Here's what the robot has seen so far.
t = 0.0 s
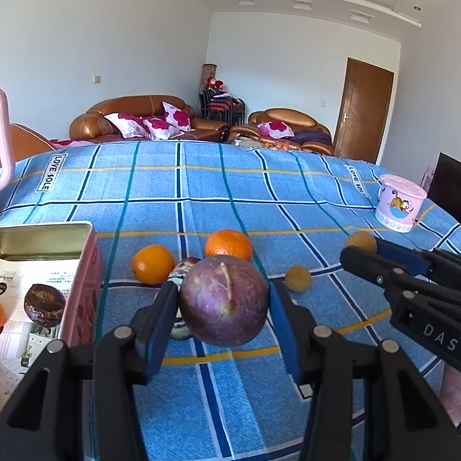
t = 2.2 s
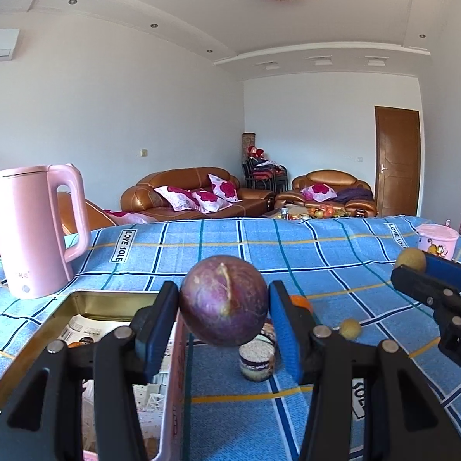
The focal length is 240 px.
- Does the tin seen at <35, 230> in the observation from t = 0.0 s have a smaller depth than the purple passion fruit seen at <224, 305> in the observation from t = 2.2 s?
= No.
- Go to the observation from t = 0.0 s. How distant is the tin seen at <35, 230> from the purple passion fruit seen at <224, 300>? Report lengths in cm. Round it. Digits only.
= 21
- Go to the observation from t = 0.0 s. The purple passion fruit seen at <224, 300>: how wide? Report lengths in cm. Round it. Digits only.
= 4
